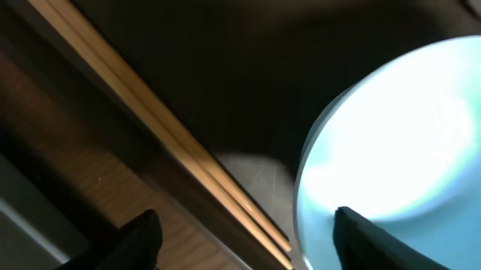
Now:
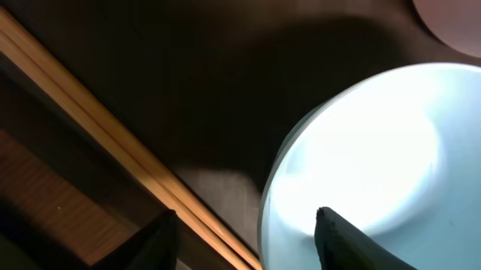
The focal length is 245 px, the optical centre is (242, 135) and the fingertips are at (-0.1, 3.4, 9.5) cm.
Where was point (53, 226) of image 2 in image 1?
[94, 195]
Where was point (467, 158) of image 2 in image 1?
out of view
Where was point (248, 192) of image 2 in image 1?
[277, 173]
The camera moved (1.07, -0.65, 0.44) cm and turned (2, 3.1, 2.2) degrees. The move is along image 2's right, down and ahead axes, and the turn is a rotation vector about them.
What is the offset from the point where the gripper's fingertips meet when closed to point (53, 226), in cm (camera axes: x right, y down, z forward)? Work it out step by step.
Match in image 1: (94, 195)
Lens distortion: small
Without the rotation = (94, 195) rotated by (-2, -3.1, -2.2) degrees = (76, 213)
Shift in x = 76 - 53 = 23 px
Pixels from centre = 76 - 242 = -166 px
Depth = (focal length * move right - pixels from centre * move ahead) / shift = (245 * 1.07 - (-166) * 0.44) / 23 = (262.15 - (-73.04)) / 23 = 335.19 / 23 = 14.6 cm
Right of the camera ~ -11.4 cm
Down from the camera ~ 5.6 cm
Offset = (right, down, depth) - fingertips = (-11.4, 5.6, 14.6) - (-0.1, 3.4, 9.5) = (-11.3, 2.2, 5.1) cm
Would the fingertips close on that exact spot? no
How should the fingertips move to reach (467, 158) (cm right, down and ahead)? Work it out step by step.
Match in image 1: out of view, so can't triangulate
Depth by eye ~ 11.6 cm
Right of the camera = (x - centre x) * depth / focal length = (467 - 242) * 11.6 / 245 = 10.7 cm
Down from the camera = (y - centre y) * depth / focal length = (158 - 135) * 11.6 / 245 = 1.1 cm
Offset = (right, down, depth) - fingertips = (10.7, 1.1, 11.6) - (-0.1, 3.4, 9.5) = (10.8, -2.3, 2.1) cm
Would the fingertips close on that exact spot? no
